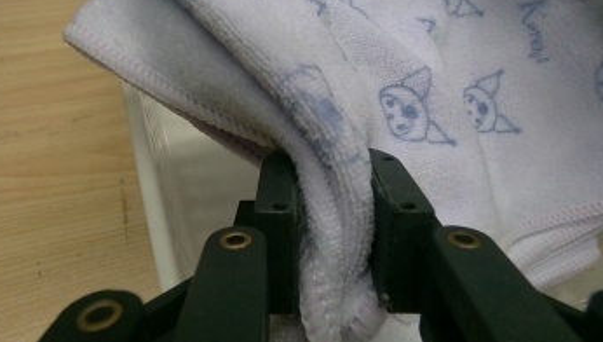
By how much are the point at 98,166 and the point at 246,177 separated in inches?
3.49

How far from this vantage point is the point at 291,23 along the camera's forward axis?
0.094m

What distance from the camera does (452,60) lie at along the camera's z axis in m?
0.156

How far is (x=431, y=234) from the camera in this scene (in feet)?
0.253

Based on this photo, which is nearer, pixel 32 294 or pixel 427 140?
pixel 427 140

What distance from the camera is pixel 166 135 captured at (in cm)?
23.9

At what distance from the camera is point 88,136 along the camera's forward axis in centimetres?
23.2

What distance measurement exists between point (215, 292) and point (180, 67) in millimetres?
53

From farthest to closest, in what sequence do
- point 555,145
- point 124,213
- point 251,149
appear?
point 124,213
point 555,145
point 251,149

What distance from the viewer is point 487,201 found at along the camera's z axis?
134mm

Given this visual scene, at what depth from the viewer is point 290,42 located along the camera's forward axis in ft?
0.290

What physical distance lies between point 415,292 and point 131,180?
0.610 feet

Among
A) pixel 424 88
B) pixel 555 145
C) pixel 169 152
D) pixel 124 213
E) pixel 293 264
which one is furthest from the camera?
pixel 169 152

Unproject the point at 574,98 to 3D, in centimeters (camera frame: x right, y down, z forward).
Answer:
(11.6, -3.1, 16.3)

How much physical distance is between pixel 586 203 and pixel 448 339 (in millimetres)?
119

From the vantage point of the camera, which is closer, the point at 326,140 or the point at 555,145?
the point at 326,140

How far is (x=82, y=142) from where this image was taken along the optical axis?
0.751 feet

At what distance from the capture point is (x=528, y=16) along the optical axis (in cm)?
16.4

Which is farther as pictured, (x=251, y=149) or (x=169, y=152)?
(x=169, y=152)

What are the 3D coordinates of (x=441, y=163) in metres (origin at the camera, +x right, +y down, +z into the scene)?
(0.046, -0.003, 0.125)

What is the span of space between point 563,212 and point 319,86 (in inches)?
4.89

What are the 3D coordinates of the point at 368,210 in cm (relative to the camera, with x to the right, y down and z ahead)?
(1.5, 0.9, 8.8)

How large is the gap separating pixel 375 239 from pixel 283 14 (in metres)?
0.060
